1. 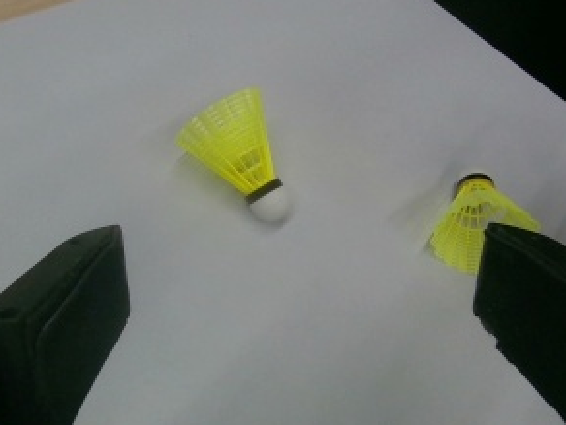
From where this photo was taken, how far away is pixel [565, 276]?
72mm
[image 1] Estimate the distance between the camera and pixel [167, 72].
322mm
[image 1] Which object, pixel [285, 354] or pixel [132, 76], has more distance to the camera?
Pixel [132, 76]
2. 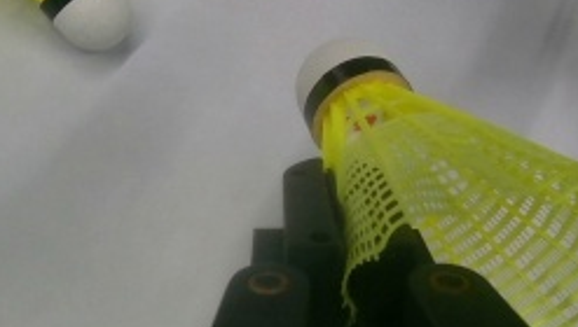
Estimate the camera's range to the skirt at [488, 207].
91mm
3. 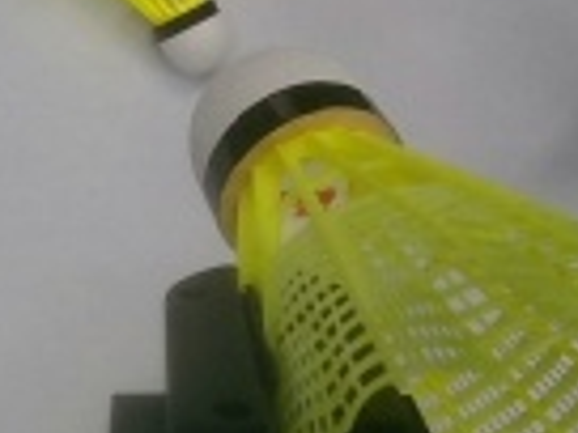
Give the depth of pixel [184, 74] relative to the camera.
365mm
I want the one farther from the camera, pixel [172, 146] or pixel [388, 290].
Pixel [172, 146]
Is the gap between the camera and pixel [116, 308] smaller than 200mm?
No
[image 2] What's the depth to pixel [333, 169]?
98mm
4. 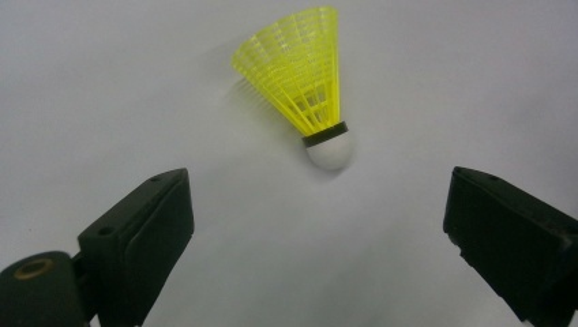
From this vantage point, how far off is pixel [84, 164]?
150mm
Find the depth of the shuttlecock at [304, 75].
149mm
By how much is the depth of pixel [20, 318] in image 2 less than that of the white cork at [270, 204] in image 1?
114mm
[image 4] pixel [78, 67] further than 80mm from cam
Yes
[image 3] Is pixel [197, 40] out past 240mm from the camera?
Yes
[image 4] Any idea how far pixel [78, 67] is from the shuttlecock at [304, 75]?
128mm
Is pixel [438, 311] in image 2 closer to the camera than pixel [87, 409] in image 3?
Yes
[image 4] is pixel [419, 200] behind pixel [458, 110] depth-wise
No
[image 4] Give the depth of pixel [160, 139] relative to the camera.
163mm
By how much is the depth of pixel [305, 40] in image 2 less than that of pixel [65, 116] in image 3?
115mm
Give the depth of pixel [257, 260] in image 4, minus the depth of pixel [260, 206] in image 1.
-113mm
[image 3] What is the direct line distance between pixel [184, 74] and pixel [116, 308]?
99mm
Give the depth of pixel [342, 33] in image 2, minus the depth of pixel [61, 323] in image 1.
167mm
